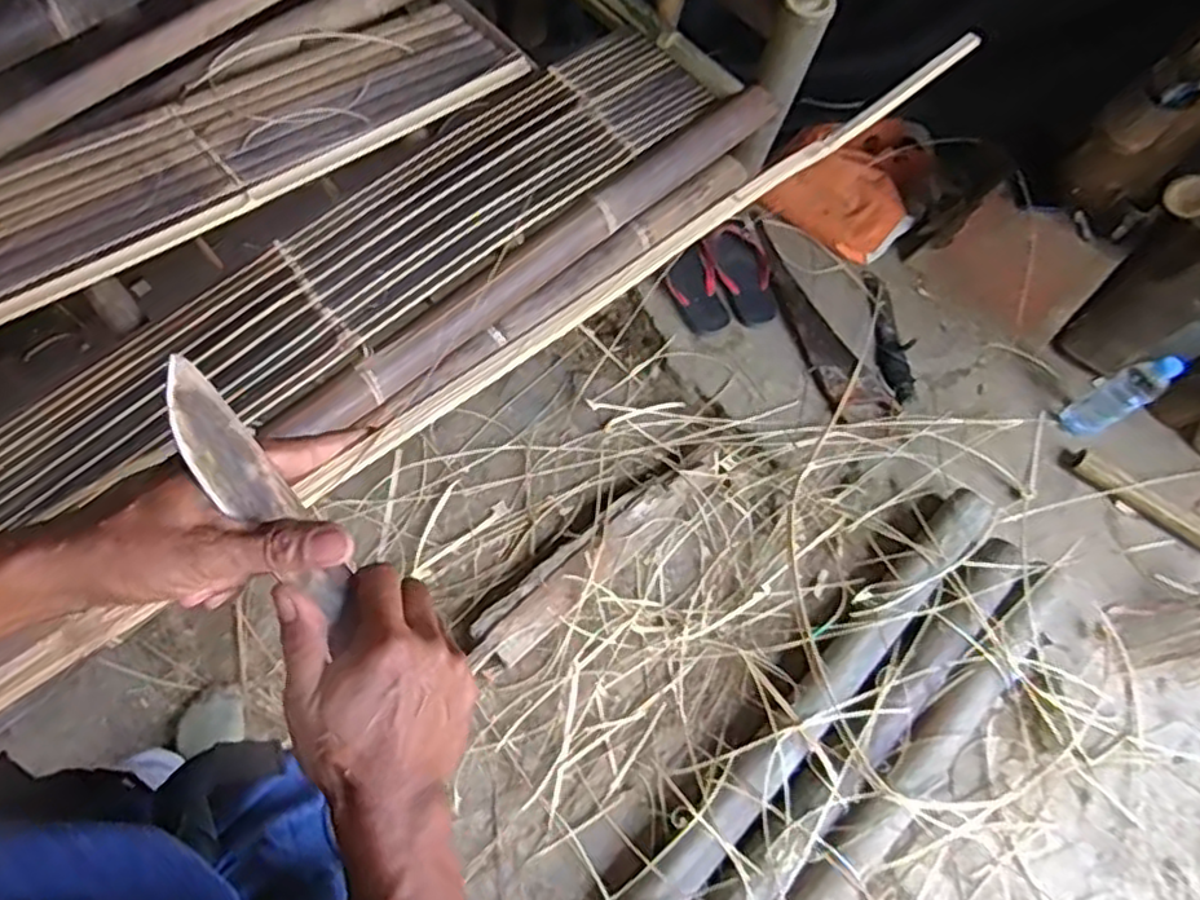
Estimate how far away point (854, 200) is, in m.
1.498
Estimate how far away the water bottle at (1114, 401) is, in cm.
136.3
